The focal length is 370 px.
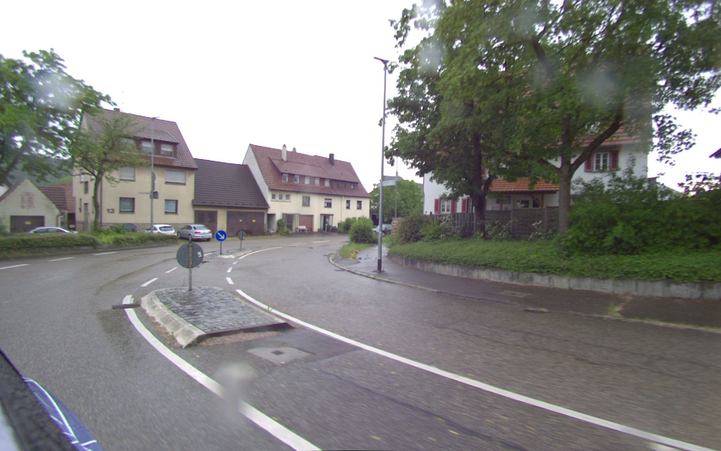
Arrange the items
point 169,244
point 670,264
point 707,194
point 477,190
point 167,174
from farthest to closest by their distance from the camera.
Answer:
point 167,174 → point 169,244 → point 477,190 → point 707,194 → point 670,264

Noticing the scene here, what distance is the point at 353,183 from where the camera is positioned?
55862 mm

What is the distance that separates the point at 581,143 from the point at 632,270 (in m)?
5.03

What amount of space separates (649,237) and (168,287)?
13.0m

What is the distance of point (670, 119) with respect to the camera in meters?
11.3

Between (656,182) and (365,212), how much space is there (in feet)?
155

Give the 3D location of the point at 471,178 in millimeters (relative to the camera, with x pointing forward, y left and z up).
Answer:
(15949, -4945, 1885)

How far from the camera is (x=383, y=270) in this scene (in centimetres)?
1565

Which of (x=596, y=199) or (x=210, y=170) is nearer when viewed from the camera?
(x=596, y=199)

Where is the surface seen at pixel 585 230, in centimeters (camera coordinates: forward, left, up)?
(1069, -658, -19)

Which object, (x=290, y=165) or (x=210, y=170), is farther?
(x=290, y=165)

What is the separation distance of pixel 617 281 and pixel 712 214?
2.79m

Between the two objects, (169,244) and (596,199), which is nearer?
(596,199)

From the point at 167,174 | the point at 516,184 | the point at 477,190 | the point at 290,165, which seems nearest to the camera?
the point at 477,190

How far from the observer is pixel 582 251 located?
10.7 m

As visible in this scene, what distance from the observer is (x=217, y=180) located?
42377 mm

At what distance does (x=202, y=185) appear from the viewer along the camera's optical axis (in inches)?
1597

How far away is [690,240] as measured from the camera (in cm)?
946

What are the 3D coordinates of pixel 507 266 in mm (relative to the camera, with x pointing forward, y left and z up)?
(11636, -4729, -1279)

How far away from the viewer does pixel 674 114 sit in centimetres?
1128

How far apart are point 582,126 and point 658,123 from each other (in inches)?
123

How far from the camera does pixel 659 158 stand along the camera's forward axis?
12.2 meters

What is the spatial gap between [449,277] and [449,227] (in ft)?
14.0
